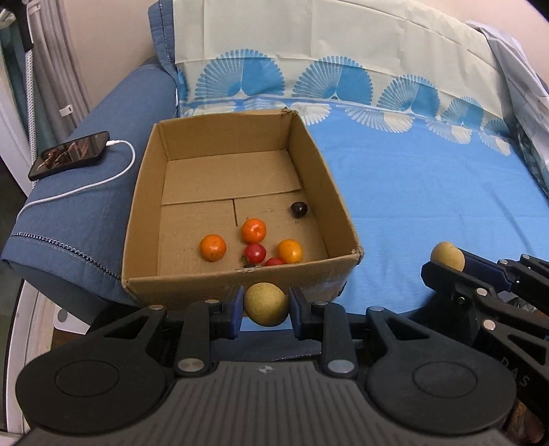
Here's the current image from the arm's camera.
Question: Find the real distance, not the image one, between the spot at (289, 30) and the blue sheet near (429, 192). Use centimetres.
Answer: 59.2 cm

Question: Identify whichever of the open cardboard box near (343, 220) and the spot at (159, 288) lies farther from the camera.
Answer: the open cardboard box near (343, 220)

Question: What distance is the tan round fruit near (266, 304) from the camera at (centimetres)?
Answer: 12.6 cm

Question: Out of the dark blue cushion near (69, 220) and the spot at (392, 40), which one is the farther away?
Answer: the spot at (392, 40)

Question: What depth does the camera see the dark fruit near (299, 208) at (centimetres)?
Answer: 43.0 cm

